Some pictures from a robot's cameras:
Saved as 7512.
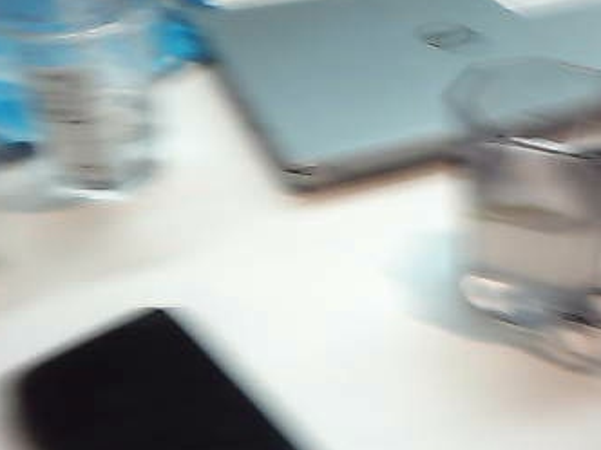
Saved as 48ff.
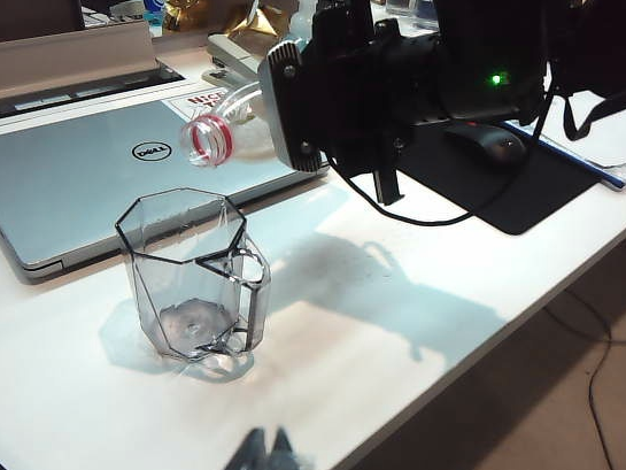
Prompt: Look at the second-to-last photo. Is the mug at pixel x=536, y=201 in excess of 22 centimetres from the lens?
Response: yes

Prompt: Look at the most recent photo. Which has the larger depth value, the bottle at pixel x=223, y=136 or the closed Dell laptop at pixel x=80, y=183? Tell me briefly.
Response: I think the closed Dell laptop.

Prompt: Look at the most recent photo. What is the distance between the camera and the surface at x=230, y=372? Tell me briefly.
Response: Estimated at 37.2 centimetres.

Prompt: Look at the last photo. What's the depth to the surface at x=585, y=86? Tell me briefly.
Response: Somewhere near 29.1 centimetres.

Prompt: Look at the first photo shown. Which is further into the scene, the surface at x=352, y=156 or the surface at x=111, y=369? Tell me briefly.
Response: The surface at x=352, y=156 lies farther out.

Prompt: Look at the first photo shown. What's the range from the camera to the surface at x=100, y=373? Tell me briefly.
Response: Estimated at 35.3 centimetres.

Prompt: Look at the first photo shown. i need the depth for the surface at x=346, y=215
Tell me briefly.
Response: The surface at x=346, y=215 sits about 44.8 centimetres away.

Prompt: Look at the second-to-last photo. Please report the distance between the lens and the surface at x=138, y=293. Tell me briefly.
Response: About 40.6 centimetres.

